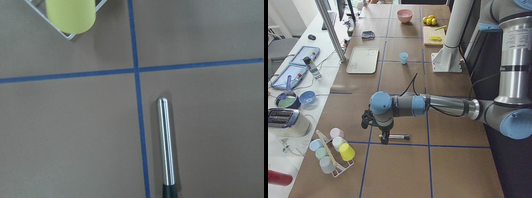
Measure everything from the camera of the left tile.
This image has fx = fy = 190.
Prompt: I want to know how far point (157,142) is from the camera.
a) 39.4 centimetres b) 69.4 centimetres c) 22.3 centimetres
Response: a)

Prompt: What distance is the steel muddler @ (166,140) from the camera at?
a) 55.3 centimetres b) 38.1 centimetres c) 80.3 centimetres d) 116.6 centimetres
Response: b)

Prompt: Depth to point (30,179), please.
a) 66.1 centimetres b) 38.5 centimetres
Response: b)

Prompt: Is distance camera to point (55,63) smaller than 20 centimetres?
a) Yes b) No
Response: b)

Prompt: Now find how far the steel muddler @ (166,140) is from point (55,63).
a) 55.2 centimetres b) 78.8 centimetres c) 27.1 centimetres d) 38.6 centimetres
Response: c)

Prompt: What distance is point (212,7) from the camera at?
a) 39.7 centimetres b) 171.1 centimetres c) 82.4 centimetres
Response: a)

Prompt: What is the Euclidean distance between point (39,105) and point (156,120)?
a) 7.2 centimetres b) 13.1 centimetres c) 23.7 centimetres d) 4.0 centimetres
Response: c)

